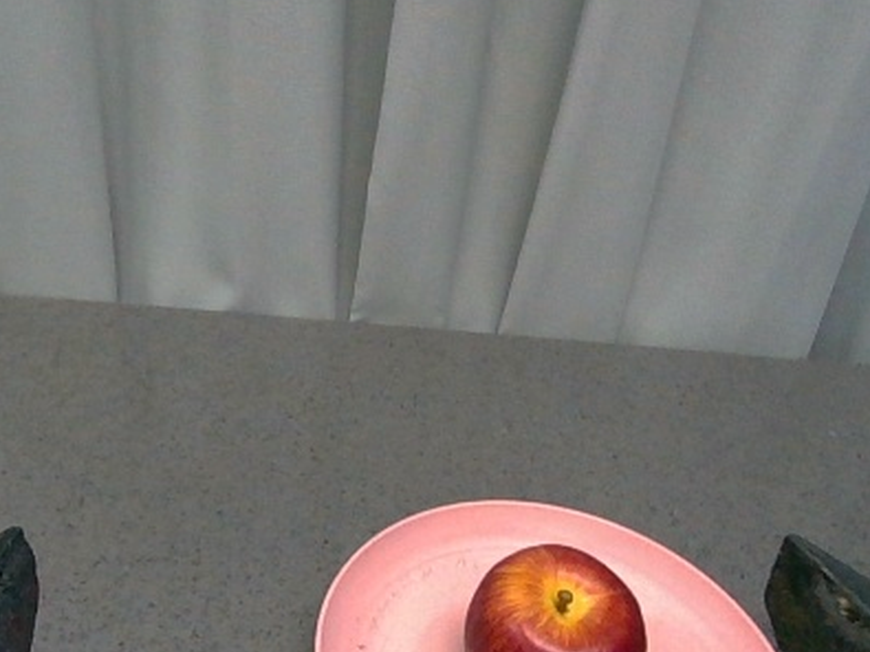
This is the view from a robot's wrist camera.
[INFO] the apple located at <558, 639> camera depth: 37 centimetres
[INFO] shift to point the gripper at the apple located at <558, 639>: Right: 9 centimetres, then down: 21 centimetres
